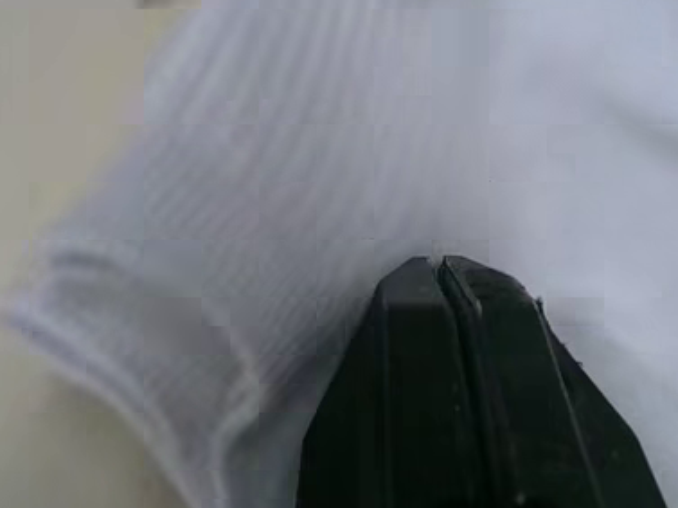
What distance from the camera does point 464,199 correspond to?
3.81 inches

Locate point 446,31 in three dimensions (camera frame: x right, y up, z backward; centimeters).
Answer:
(1.6, 3.4, -10.5)

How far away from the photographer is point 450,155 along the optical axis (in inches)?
3.89

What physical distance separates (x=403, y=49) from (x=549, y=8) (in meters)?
0.028

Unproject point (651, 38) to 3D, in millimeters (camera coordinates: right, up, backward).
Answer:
(51, 35, -111)

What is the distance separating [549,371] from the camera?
0.066 m

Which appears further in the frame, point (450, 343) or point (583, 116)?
point (583, 116)

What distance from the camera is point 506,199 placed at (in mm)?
98

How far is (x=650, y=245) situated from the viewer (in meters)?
0.097

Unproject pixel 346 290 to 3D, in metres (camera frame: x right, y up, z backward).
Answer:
(0.001, -0.004, -0.087)

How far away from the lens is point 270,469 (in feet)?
0.245

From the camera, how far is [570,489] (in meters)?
0.058

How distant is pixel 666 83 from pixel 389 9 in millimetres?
46

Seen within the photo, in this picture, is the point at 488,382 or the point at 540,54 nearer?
the point at 488,382

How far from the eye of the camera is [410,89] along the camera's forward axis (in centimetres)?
10.1

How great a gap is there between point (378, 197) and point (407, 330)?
2.9 centimetres

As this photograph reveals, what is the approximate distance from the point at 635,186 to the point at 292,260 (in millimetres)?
51

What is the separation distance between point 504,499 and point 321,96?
0.193ft

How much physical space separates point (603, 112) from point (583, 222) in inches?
0.77

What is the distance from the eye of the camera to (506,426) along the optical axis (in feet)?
0.202
